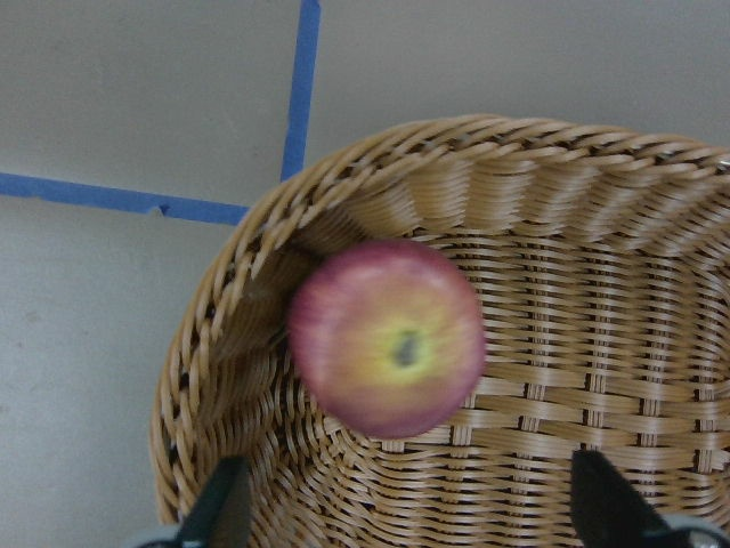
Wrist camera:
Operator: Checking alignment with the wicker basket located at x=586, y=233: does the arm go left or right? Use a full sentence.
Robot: The wicker basket located at x=586, y=233 is positioned to the gripper's right.
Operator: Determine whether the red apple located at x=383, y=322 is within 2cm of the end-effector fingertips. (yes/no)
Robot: No.
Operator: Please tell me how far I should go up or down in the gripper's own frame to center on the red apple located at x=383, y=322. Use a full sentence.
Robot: The gripper's vertical error to the red apple located at x=383, y=322, expressed in its own frame, is 3.8cm up.
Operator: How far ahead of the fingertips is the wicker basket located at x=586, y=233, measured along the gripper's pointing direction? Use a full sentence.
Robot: Measured along the approach axis, the fingertips are short of the wicker basket located at x=586, y=233 by 9.3cm.
